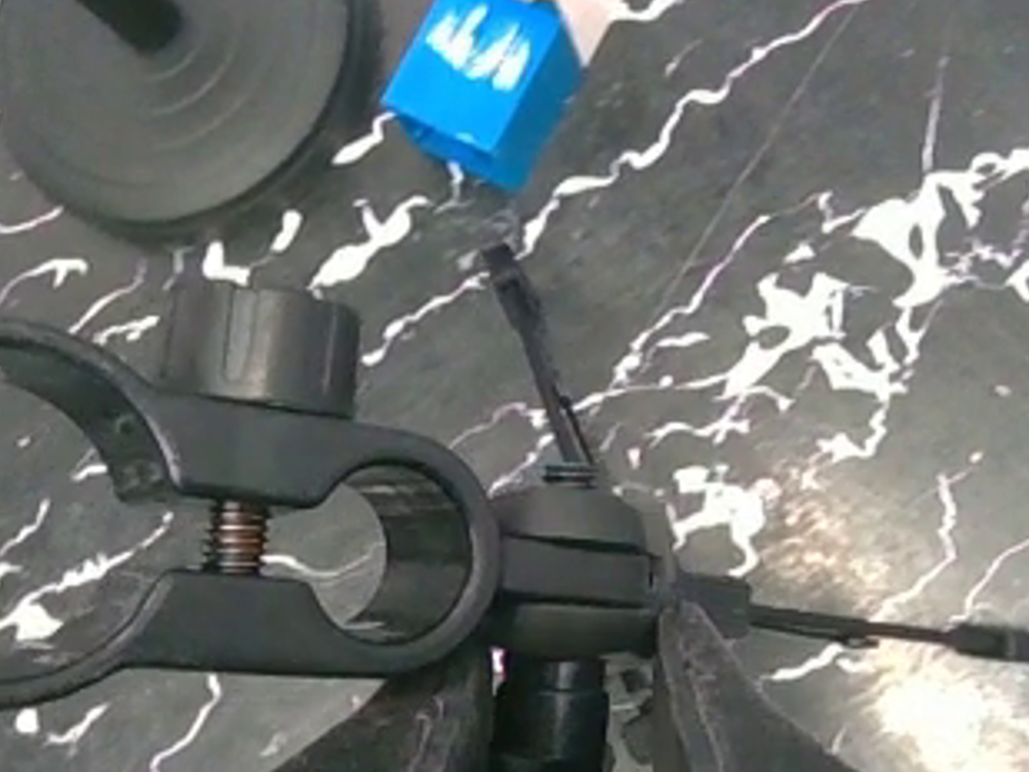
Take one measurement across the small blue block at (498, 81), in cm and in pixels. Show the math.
True span: about 4.3 cm
Endpoints: (414, 37), (561, 115)
Span in pixels = sqrt((561 - 414)^2 + (115 - 37)^2) = 166 px
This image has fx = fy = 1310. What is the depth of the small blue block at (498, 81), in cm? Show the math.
Depth = focal length * true span / span in pixels = 1310 * 4.3 / 166 = 33.9 cm
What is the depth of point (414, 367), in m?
0.345
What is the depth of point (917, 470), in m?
0.322
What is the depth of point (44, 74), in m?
0.354
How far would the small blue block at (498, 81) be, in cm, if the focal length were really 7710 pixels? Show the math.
Depth = focal length * true span / span in pixels = 7710 * 4.3 / 166 = 199.7 cm
